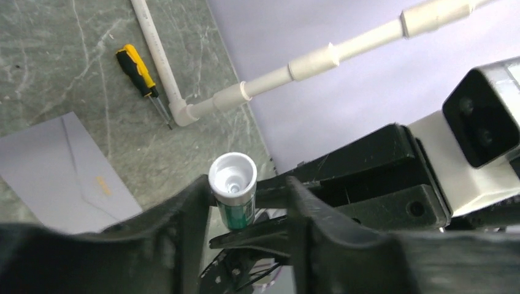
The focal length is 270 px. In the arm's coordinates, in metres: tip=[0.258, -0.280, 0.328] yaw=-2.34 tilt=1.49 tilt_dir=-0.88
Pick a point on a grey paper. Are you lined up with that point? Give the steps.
Grey paper: at (56, 171)
Where the gripper would land if lowered vertically: (37, 241)
Error right in the picture: about -0.013 m (as if seen from straight overhead; perspective puts the point's pixel right of the landing spot)
Error up in the picture: about 0.084 m
Picture right, in the arm's axes = (cos(yaw), sin(yaw)) = (cos(-2.34), sin(-2.34)) = (-0.696, -0.718)
Picture up, in the arm's axes = (-sin(yaw), cos(yaw)) = (0.718, -0.696)
Move = error right * picture right + error up * picture up = -0.013 * (-0.696, -0.718) + 0.084 * (0.718, -0.696) = (0.069, -0.049) m
Target = tip + move = (0.258, -0.280) + (0.069, -0.049) = (0.327, -0.329) m
Length of the move = sqrt(0.069^2 + (-0.049)^2) = 0.085 m
Lined up (within 0.02 m)? 0.085 >= 0.02, so no
